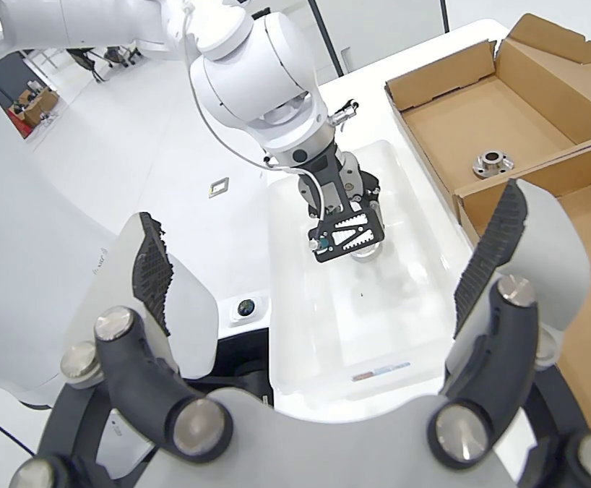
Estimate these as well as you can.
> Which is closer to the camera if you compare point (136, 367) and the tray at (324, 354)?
Point (136, 367), by the look of it.
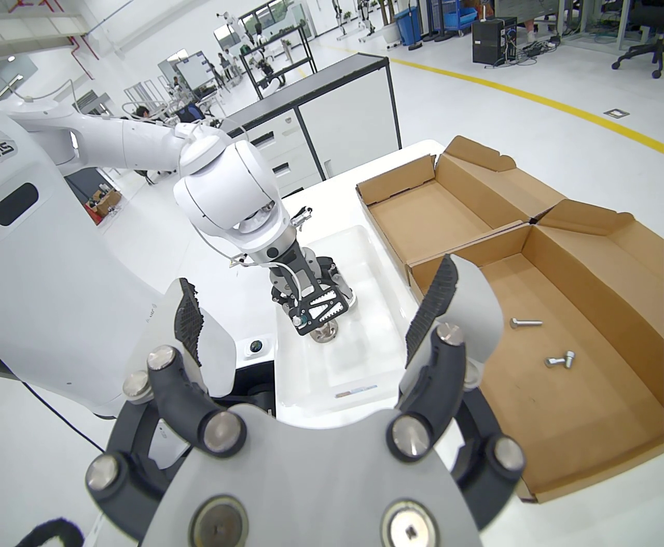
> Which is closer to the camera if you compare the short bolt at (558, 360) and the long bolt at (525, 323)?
The short bolt, by the look of it.
